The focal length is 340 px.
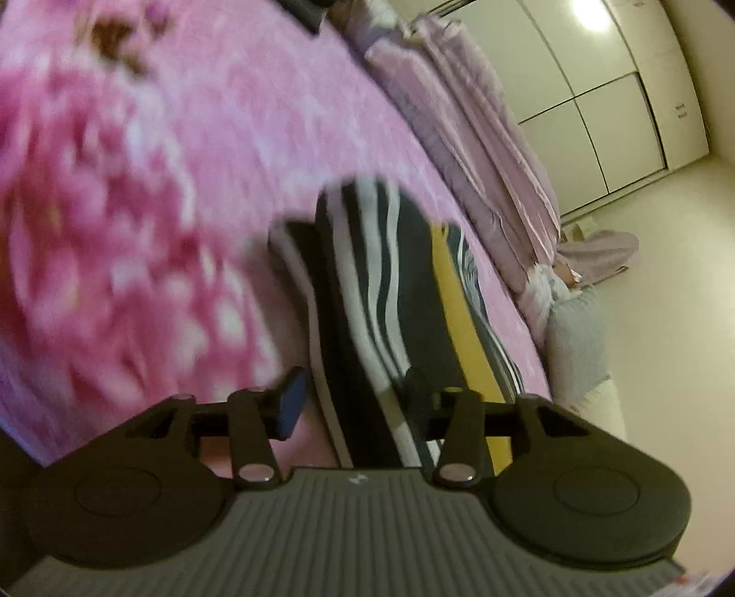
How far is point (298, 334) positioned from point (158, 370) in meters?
0.08

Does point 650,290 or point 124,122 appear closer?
point 124,122

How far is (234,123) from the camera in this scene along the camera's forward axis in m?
0.20

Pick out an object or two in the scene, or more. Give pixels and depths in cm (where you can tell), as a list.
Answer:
- pink floral blanket (137, 207): 12.2 cm
- grey cushion (574, 340): 102.9 cm
- rolled lilac quilt (483, 161): 74.5 cm
- folded garment (395, 294)

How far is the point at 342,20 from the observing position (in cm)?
61.0

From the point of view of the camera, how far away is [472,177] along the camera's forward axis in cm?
76.2

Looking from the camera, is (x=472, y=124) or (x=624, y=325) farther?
(x=624, y=325)

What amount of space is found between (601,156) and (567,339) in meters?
1.69

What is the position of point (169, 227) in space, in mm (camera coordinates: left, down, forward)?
(83, -28, 134)

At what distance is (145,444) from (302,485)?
3.7cm

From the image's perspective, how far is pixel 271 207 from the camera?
8.09 inches

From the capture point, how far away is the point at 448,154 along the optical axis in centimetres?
73.6

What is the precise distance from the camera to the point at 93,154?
0.344 feet

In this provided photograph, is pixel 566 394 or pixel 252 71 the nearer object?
pixel 252 71

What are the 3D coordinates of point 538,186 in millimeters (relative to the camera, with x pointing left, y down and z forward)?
(-457, -266, 750)

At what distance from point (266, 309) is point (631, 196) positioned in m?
2.78

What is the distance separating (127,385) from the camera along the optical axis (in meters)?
0.10

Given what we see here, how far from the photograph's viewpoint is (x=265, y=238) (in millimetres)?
188
